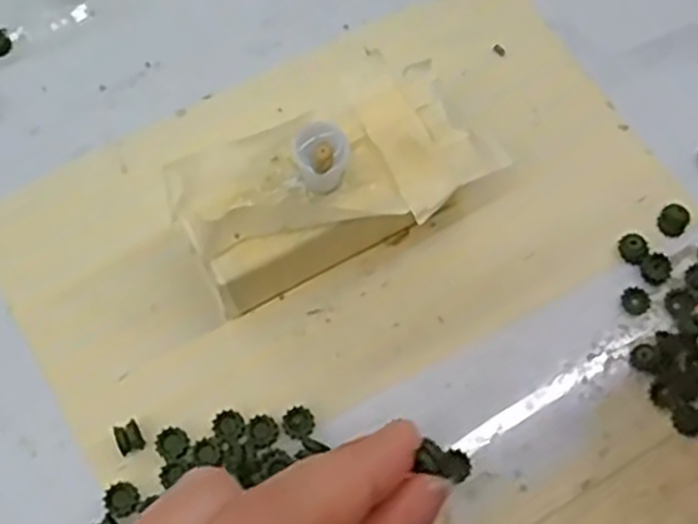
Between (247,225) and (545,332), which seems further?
(545,332)

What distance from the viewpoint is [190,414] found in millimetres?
233

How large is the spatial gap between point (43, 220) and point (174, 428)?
0.257 feet

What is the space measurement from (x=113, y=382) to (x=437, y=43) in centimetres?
15.0

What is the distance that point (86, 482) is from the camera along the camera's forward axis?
227 millimetres

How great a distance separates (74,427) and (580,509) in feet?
0.46

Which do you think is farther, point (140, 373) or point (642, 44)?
point (642, 44)

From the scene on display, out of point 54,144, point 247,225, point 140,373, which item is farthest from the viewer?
point 54,144

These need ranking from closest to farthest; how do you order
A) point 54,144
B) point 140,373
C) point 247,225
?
point 247,225
point 140,373
point 54,144

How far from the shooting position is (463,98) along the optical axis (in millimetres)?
268

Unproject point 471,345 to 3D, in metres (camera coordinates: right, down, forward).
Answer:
(0.036, 0.024, 0.243)

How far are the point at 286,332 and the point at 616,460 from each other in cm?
9.9

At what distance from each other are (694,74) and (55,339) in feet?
0.72

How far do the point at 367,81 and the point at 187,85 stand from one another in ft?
0.23

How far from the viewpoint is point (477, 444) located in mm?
232

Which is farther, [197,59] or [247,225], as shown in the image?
[197,59]

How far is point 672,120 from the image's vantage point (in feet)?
0.88

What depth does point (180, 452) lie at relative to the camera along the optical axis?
228mm

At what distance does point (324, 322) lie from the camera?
9.63 inches

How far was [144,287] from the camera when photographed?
247 millimetres

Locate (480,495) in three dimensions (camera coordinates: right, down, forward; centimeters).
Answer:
(3.5, 6.3, 22.9)

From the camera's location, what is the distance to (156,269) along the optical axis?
0.816 ft

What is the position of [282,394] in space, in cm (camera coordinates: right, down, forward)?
(-1.9, 3.7, 23.6)
